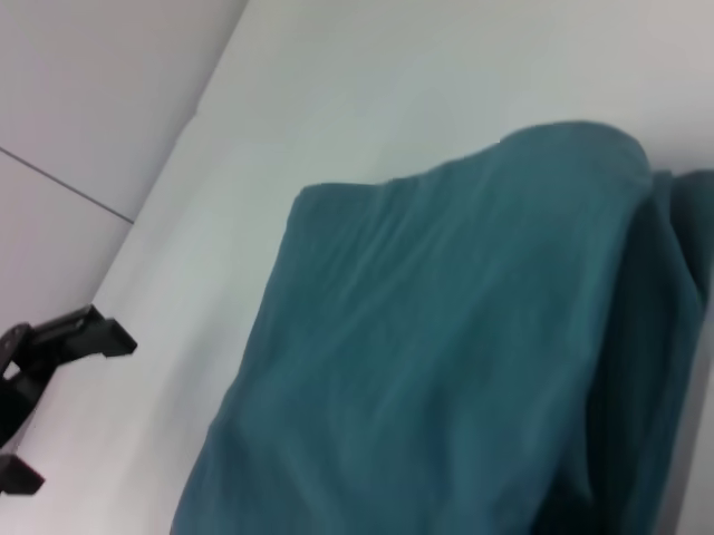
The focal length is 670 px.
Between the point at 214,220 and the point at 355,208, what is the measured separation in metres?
0.248

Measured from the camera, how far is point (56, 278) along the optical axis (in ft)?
2.677

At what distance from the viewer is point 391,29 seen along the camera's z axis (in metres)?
0.542

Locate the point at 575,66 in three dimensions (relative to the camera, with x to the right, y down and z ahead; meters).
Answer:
(0.108, -0.105, 0.349)

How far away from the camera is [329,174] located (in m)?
0.504

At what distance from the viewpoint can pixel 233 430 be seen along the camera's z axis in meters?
0.412

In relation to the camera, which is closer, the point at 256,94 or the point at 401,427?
the point at 401,427

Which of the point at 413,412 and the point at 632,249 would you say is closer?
the point at 632,249

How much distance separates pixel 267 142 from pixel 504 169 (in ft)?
1.126

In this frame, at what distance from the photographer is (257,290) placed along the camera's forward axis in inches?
19.91

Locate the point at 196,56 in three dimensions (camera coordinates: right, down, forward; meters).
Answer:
(-0.223, -0.288, 0.911)

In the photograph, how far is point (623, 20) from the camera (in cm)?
33.9

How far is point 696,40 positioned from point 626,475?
0.629 feet

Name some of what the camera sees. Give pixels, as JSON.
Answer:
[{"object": "shirt", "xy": [446, 357]}]

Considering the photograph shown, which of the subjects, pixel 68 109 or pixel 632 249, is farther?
pixel 68 109

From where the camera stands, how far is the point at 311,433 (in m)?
0.354

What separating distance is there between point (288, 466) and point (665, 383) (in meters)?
0.200

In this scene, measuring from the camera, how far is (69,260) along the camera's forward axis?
0.824m
